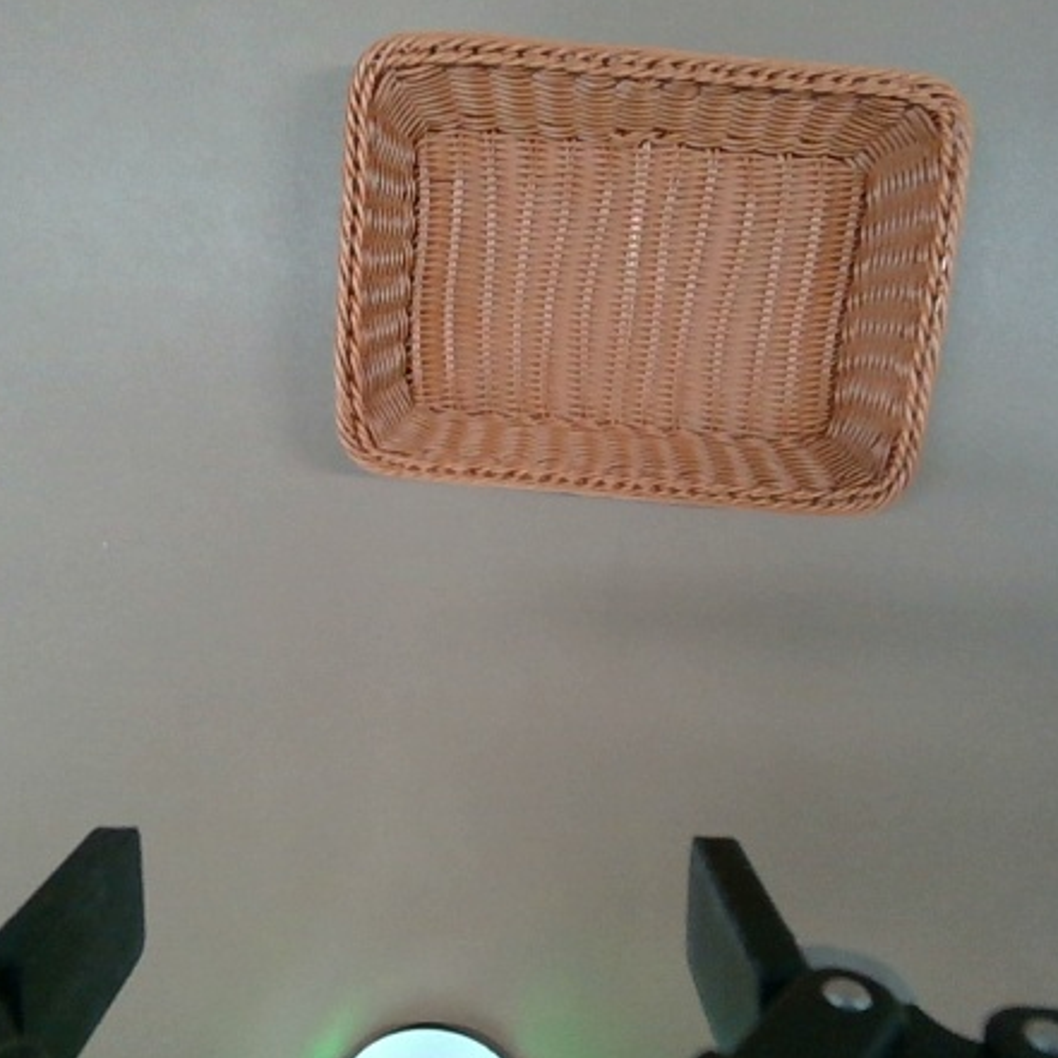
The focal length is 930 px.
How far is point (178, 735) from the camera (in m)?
0.67
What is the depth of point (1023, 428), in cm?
60.4
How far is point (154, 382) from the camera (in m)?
0.61
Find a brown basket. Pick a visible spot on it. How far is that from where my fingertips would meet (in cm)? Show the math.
Where the fingertips would meet: pixel (417, 887), depth ≈ 16.4 cm
Brown basket: pixel (641, 272), depth ≈ 58.4 cm
Forward = object depth - fingertip depth = 58.4 - 16.4 = 42.0 cm
Right of the fingertips ≈ 11.5 cm
Down from the fingertips ≈ -22.8 cm
Distance = √(forward² + right² + down²) = √(42.0² + 11.5² + (-22.8)²) = 49.2 cm
